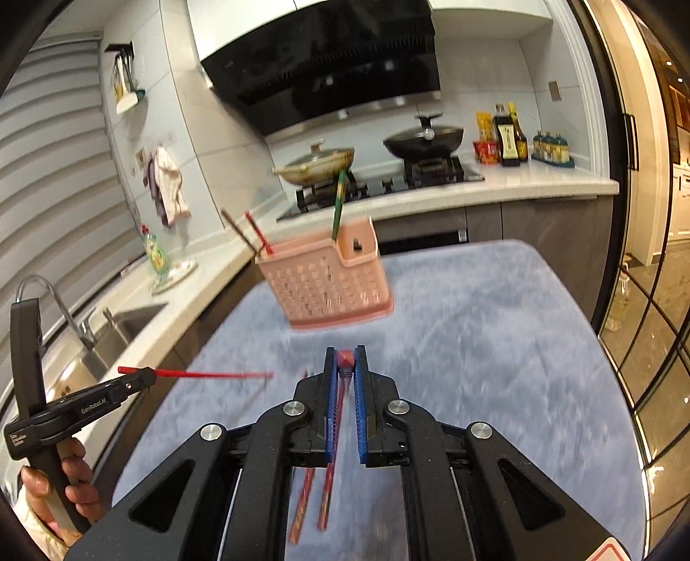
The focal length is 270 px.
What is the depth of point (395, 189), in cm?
85.8
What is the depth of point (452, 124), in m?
1.03
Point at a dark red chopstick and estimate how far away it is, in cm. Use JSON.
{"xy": [243, 374], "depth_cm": 39.7}
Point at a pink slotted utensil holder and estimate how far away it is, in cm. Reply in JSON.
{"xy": [324, 283], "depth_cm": 40.2}
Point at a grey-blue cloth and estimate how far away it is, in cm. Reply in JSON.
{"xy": [485, 335], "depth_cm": 31.8}
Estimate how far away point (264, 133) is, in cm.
113.0
